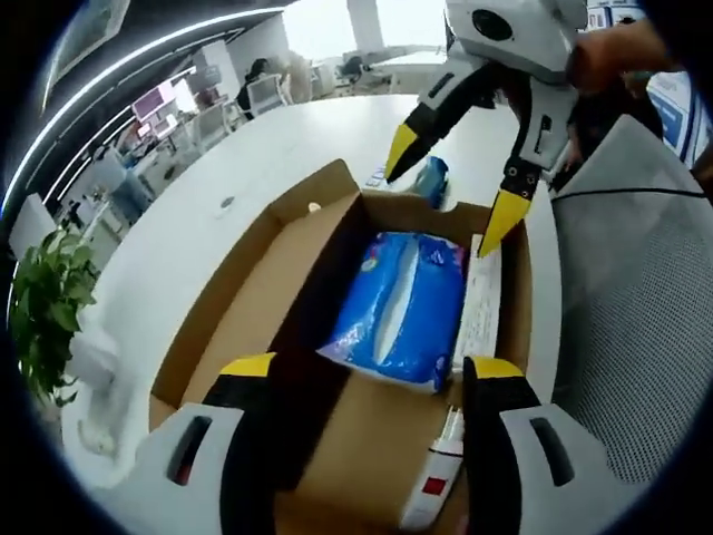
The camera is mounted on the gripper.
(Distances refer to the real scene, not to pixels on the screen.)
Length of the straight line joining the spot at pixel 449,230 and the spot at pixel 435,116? 4.0 inches
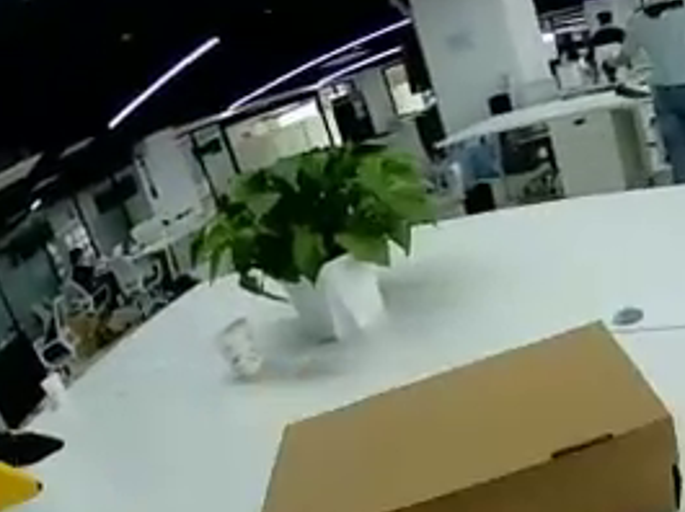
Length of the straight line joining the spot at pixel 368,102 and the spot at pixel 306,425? 251.3 inches
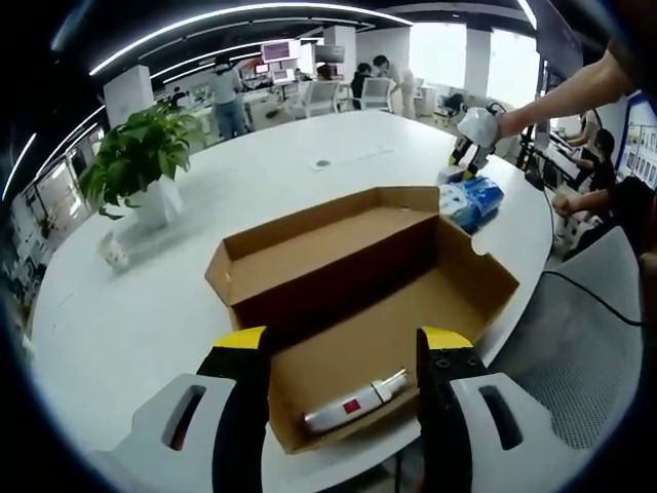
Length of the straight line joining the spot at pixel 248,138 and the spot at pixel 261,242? 30.3 inches
